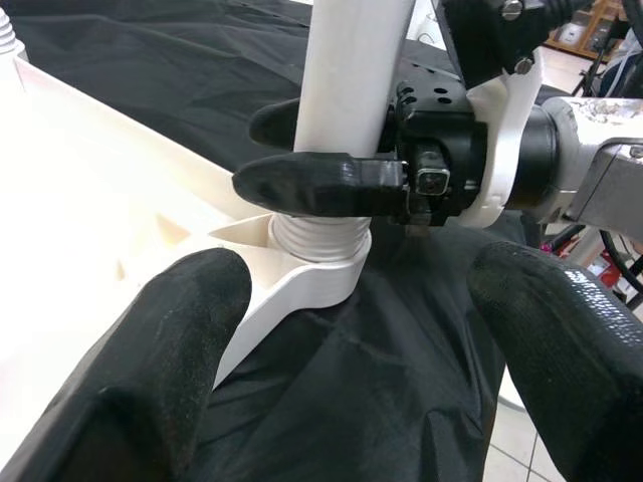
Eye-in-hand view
whats closer to the camera the surface at column 304, row 106 or the surface at column 540, row 72
Reply in plain English.

Of the surface at column 540, row 72 and the surface at column 304, row 106, the one nearer the lens is the surface at column 540, row 72.

is the camera less than 5.7 cm away from the surface at column 487, row 259
Reply YES or NO.

NO.

Looking at this photo, would you say the surface at column 536, row 64 is nearer to the camera than the surface at column 175, row 296? Reply YES or NO.

NO.

